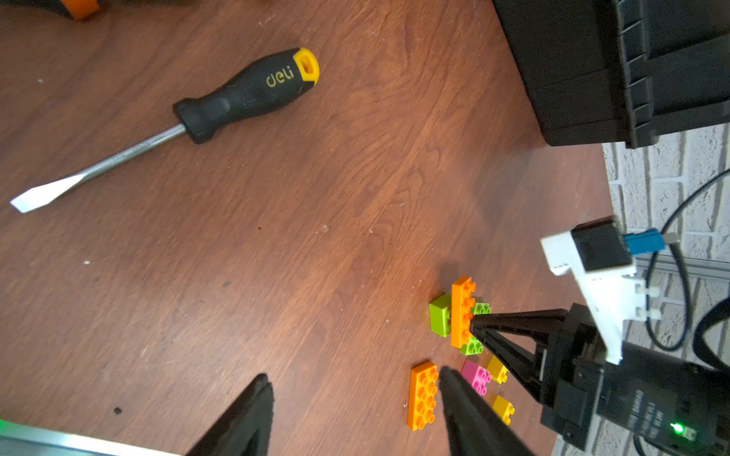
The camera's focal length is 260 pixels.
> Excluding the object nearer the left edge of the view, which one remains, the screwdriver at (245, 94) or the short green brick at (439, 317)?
the short green brick
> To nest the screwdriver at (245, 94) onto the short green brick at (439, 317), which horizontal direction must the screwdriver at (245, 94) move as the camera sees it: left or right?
right
